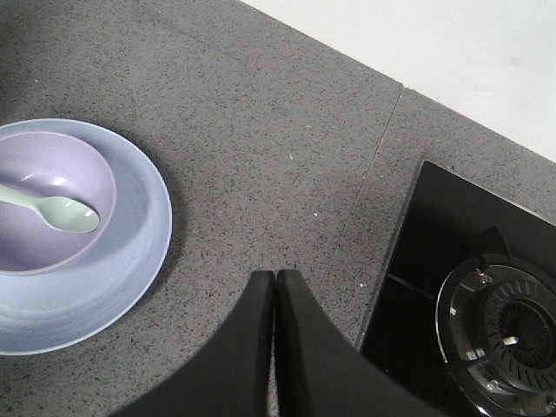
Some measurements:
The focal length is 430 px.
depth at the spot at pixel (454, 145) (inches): 22
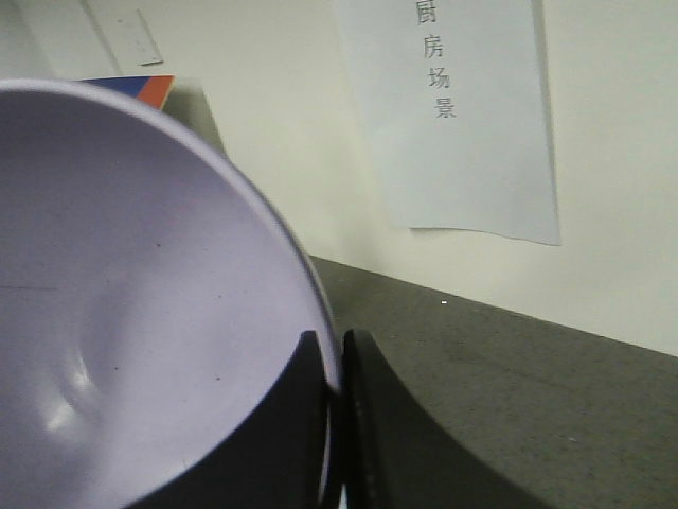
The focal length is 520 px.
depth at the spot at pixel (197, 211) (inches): 5
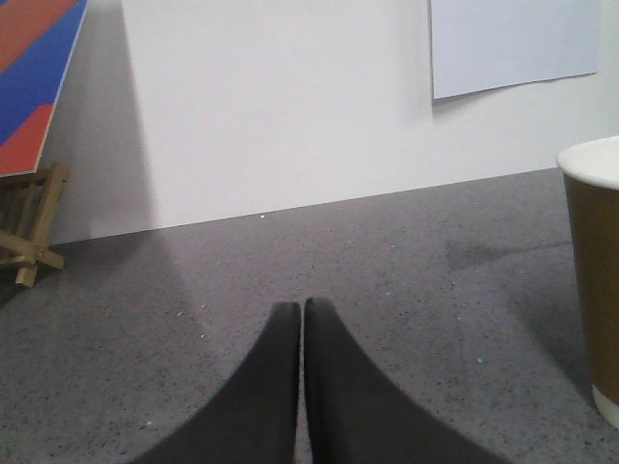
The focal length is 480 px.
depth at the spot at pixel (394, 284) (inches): 16
